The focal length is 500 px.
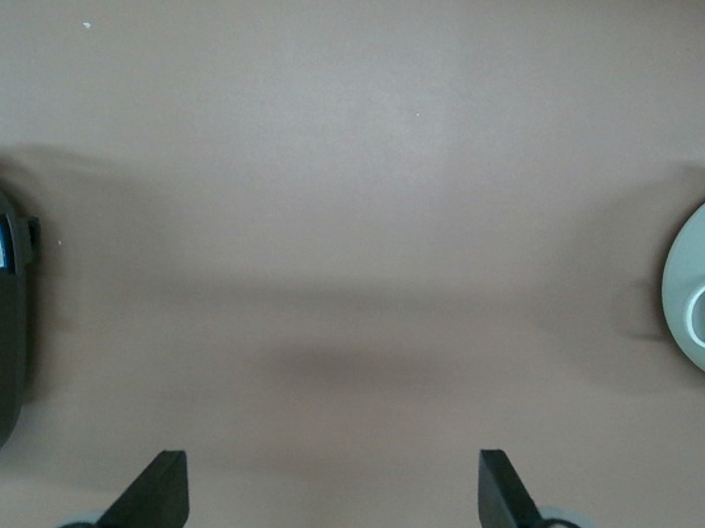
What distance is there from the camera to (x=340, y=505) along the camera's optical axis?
0.619 meters

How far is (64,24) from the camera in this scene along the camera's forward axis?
0.551 metres

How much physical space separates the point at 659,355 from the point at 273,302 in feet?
1.530

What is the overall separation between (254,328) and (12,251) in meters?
0.265

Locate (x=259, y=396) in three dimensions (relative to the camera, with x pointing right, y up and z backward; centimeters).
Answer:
(-11.3, -16.1, -60.3)

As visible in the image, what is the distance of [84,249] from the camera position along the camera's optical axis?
58.6cm

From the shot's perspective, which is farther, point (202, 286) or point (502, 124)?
point (202, 286)

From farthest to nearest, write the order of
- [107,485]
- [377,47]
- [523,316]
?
[107,485]
[523,316]
[377,47]

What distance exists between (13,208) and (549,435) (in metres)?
0.669

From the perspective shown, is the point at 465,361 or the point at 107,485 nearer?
the point at 465,361

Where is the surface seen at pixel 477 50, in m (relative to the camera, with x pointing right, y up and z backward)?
(0.136, 0.233, -0.539)

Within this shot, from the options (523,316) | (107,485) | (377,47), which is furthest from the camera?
(107,485)

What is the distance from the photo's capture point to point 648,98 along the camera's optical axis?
1.769 ft

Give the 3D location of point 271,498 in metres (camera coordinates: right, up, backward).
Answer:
(-0.103, -0.297, -0.621)

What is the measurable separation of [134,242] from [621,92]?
577 millimetres

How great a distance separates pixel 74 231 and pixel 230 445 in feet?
1.040

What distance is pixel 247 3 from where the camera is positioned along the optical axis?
0.541m

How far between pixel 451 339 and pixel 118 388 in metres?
0.411

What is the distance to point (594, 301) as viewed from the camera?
1.881 feet

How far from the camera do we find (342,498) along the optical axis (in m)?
0.618

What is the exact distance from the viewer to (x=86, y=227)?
1.912ft

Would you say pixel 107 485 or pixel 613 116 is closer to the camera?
pixel 613 116

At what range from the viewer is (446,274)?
22.64 inches
